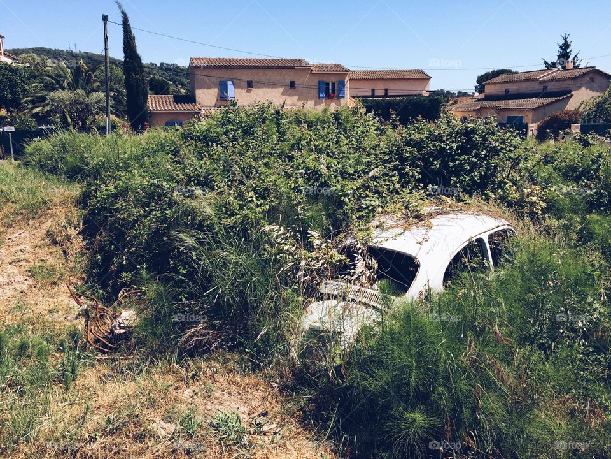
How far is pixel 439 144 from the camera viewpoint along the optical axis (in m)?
8.55

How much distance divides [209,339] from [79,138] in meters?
7.49

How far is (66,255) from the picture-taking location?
834 cm

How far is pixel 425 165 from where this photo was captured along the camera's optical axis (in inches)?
336

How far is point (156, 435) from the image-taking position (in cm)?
421

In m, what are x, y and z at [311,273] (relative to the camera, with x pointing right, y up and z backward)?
(0.07, -0.52, -5.59)

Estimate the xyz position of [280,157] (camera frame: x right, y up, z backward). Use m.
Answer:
(-0.44, 1.29, -8.45)

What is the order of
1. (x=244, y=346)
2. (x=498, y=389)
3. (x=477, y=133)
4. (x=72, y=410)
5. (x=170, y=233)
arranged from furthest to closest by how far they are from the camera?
(x=477, y=133)
(x=170, y=233)
(x=244, y=346)
(x=72, y=410)
(x=498, y=389)

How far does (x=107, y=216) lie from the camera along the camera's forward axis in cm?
846

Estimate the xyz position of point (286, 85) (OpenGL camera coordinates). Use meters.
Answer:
(-1.54, 11.80, -38.72)

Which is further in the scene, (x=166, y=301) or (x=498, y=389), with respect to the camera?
(x=166, y=301)

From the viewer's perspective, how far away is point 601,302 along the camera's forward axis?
16.5 ft

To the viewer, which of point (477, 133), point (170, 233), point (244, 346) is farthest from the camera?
point (477, 133)

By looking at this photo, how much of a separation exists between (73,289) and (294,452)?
205 inches

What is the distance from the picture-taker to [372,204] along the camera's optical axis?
6664 mm

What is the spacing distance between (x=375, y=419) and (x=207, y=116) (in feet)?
29.9

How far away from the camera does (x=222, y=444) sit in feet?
13.5

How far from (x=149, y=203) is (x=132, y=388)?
357 cm

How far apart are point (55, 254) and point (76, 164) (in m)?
2.60

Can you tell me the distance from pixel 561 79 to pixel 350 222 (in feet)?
162

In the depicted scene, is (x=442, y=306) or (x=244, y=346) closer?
(x=442, y=306)

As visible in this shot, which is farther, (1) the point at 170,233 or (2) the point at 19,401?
(1) the point at 170,233

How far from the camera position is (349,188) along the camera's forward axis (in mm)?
6758
